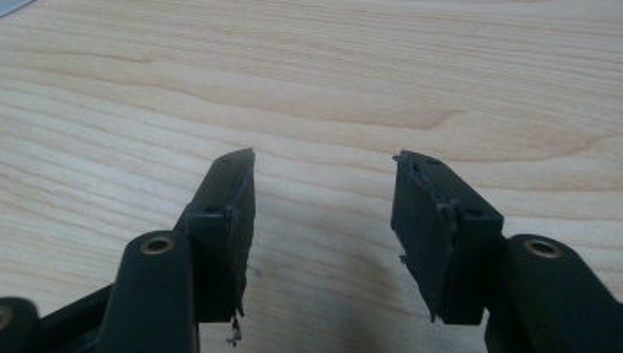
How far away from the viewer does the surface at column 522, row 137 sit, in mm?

149

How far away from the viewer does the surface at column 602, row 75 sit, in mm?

169

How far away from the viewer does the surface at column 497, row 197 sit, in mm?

133

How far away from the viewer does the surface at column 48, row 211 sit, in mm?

126

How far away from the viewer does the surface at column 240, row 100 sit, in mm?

158

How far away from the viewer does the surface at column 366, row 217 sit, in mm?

128

